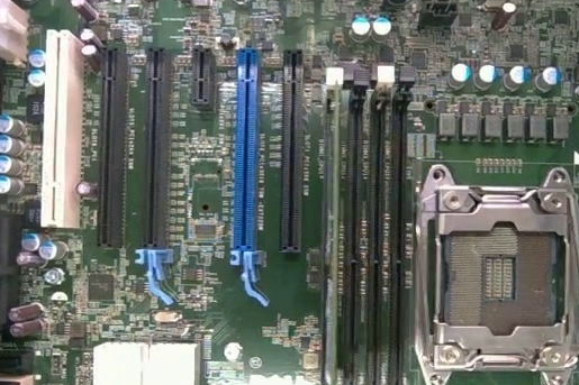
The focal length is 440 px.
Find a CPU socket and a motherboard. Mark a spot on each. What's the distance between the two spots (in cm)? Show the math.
CPU socket: at (499, 287), depth ≈ 20.1 cm
Motherboard: at (389, 185), depth ≈ 20.2 cm
Gap across the image ≈ 6.9 cm
Depth gap = 20.2 - 20.1 = 0.1 cm
Straight-line distance = √(gap across the image² + depth gap²) = √(6.9² + 0.1²) = 6.9 cm
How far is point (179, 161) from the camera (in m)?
0.204
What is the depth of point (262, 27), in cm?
20.5
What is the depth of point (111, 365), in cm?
18.9
